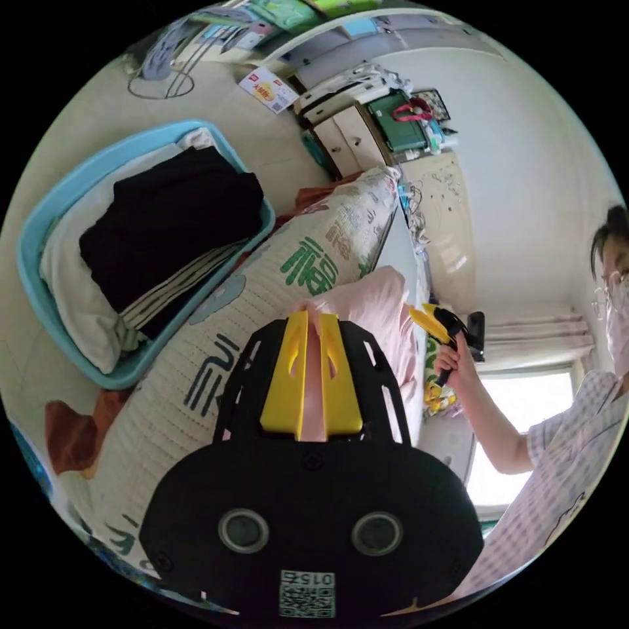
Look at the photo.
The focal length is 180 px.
> How far into the scene is the spot at pixel (x=176, y=287), counting from the camera?
Roughly 31.3 centimetres.
> How far into the scene is the spot at pixel (x=338, y=273), counting from the camera?
Roughly 31.9 centimetres.
> How far into the scene is the spot at pixel (x=353, y=158), counting from the camera?
Roughly 99.9 centimetres.
> How far into the scene is the spot at pixel (x=247, y=333), counting from the camera?
Roughly 18.6 centimetres.
> How far into the scene is the spot at pixel (x=329, y=254), counting from the camera?
Roughly 31.0 centimetres.
